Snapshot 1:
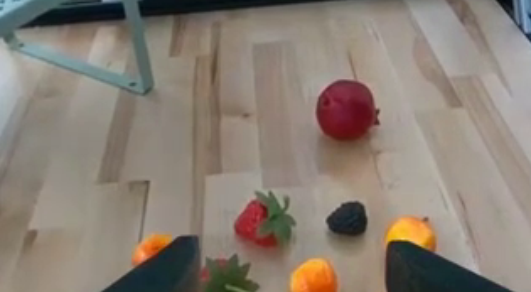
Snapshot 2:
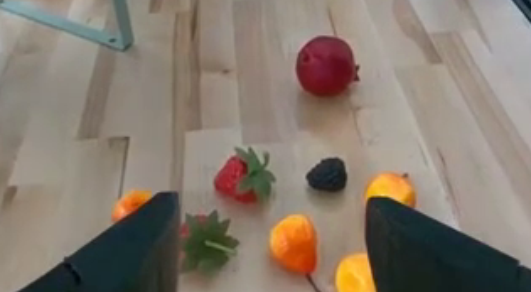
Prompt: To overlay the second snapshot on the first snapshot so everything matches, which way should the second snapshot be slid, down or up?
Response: down

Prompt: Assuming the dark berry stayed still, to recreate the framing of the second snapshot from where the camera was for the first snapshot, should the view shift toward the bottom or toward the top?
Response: toward the bottom

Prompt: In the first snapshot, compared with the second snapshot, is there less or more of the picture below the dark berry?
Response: less

